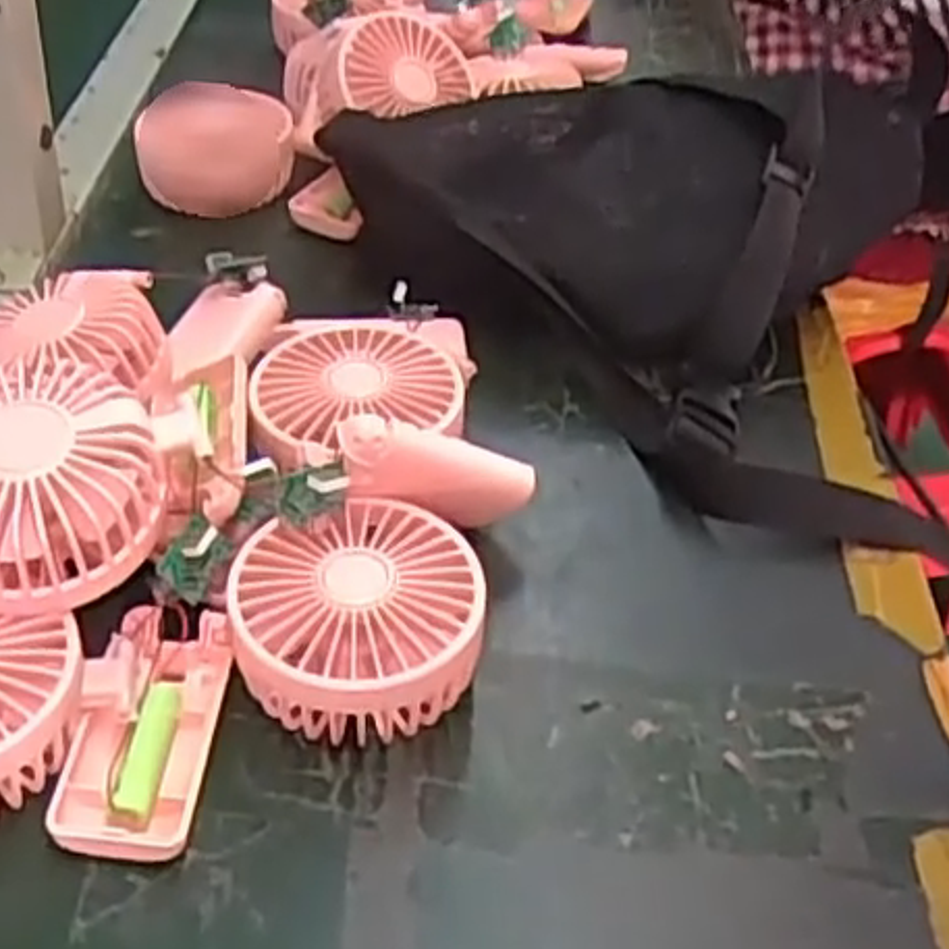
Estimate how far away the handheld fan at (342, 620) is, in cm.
45.2
